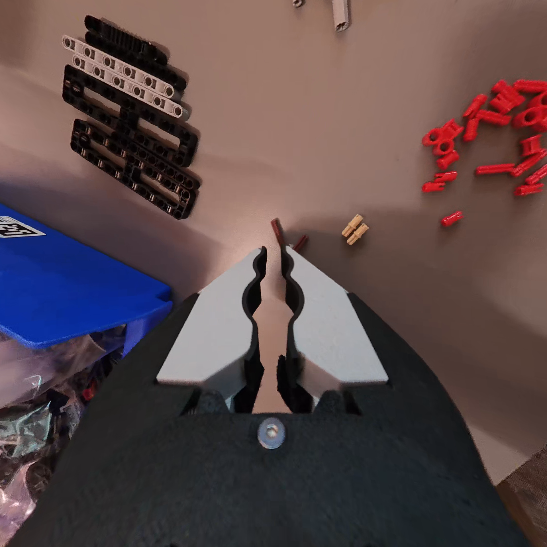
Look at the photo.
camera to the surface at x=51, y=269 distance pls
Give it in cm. approximately 15.4 cm
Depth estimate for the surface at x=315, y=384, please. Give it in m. approximately 0.068 m
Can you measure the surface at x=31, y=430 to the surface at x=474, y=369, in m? approximately 0.304 m
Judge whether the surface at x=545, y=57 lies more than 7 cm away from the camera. yep
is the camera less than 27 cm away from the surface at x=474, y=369 yep
